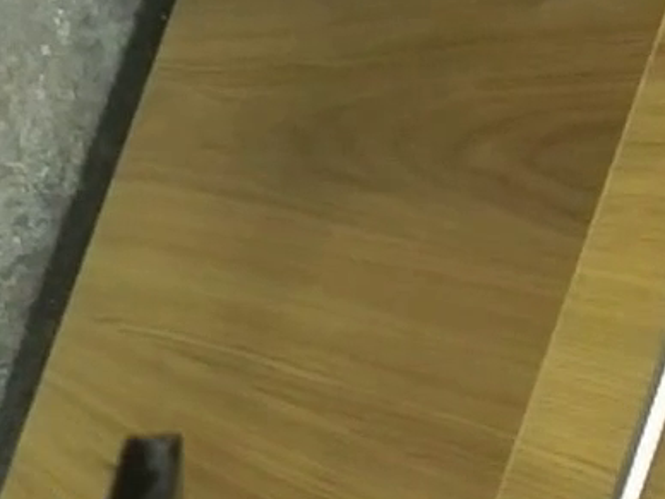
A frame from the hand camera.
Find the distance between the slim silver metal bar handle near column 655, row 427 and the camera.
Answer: About 336 mm
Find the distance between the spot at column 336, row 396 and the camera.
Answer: About 596 mm
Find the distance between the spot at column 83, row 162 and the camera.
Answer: About 996 mm
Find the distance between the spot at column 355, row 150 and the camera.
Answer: About 655 mm
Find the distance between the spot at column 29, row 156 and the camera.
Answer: About 973 mm
